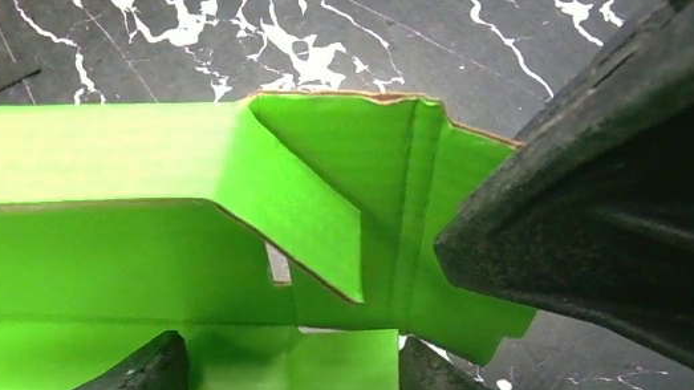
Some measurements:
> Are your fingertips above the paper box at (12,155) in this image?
No.
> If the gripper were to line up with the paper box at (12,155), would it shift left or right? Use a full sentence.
To center on the paper box at (12,155), the arm must translate left.
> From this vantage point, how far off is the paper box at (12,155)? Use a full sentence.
The paper box at (12,155) has a depth from the camera of 83 millimeters.
